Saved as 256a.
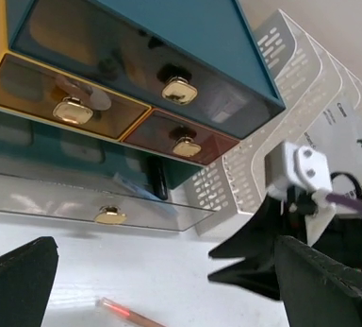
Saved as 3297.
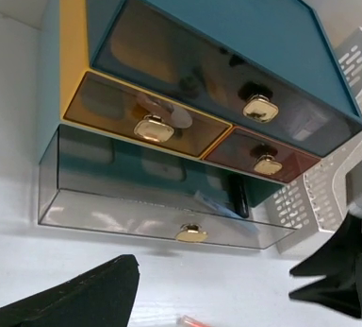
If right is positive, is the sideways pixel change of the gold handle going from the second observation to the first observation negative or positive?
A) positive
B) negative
B
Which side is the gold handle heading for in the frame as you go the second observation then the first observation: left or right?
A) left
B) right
A
